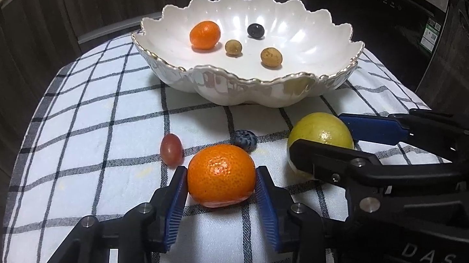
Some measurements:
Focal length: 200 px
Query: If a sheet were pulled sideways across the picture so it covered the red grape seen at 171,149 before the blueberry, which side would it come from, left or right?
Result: left
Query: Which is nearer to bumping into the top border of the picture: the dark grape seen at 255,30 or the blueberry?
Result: the dark grape
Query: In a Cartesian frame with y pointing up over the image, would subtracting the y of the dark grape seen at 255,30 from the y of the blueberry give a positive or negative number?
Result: negative
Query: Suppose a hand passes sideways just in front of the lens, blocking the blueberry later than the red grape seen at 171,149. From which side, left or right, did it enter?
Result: left
